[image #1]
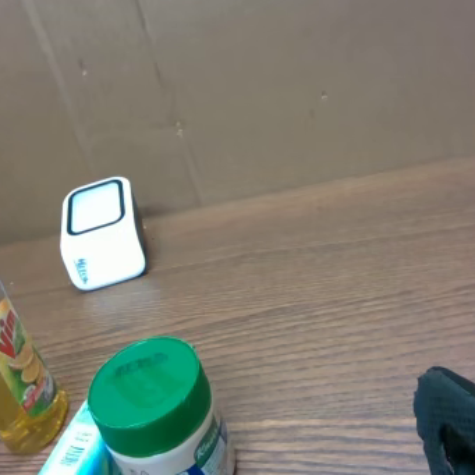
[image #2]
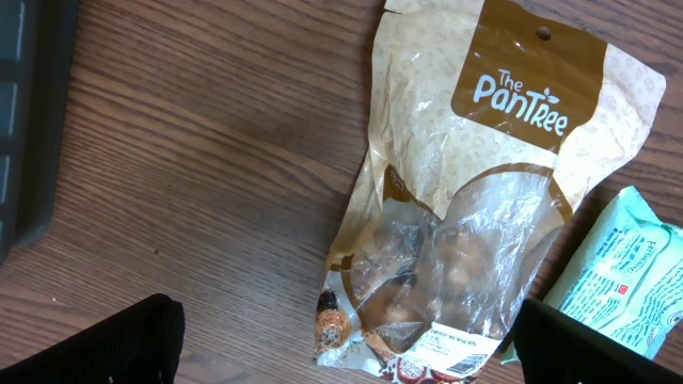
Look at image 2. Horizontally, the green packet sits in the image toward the right.
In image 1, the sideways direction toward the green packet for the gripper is left.
